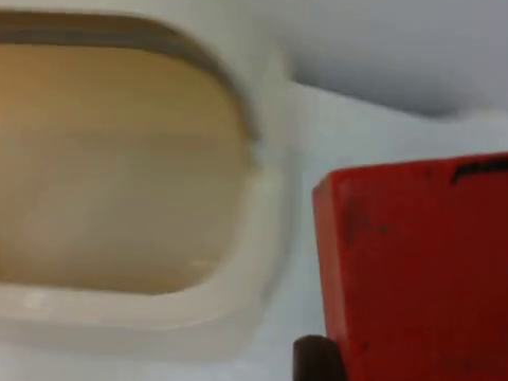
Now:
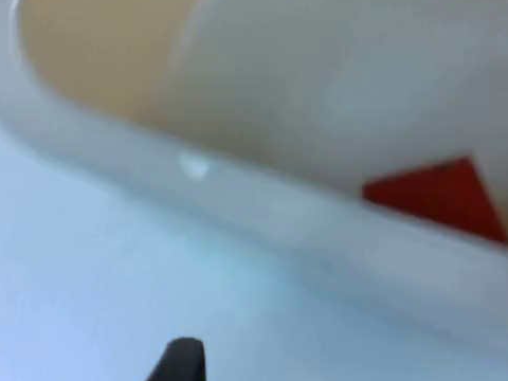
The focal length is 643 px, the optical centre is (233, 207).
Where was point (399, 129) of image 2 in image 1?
[97, 244]
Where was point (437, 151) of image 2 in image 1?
[120, 253]
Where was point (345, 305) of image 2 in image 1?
[70, 357]
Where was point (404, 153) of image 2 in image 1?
[101, 258]
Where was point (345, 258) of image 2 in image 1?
[4, 313]
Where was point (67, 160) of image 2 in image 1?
out of view
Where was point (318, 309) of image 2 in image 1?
[53, 364]
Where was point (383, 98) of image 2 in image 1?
[86, 227]
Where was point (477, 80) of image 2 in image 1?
[140, 207]
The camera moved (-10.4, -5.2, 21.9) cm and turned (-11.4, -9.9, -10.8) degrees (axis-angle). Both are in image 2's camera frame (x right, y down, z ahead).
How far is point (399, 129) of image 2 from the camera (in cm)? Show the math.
Match in image 1: (97, 244)
Lens distortion: small
Without the rotation = (97, 244) rotated by (11.4, 9.9, 10.8) degrees = (216, 101)
Shift in x = 216 - 399 = -183 px
Pixels from centre = 216 - 233 = -17 px
Depth = (focal length * move right - pixels from centre * move ahead) / shift = (643 * (-10.4) - (-17) * 21.9) / (-183) = (-6687.2 - (-372.3)) / (-183) = -6314.9 / (-183) = 34.5 cm
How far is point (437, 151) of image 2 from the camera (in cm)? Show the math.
Match in image 1: (120, 253)
Lens distortion: small
Without the rotation = (120, 253) rotated by (11.4, 9.9, 10.8) degrees = (237, 114)
Shift in x = 237 - 437 = -200 px
Pixels from centre = 237 - 233 = 4 px
Depth = (focal length * move right - pixels from centre * move ahead) / shift = (643 * (-10.4) - 4 * 21.9) / (-200) = (-6687.2 - 87.6) / (-200) = -6774.8 / (-200) = 33.9 cm
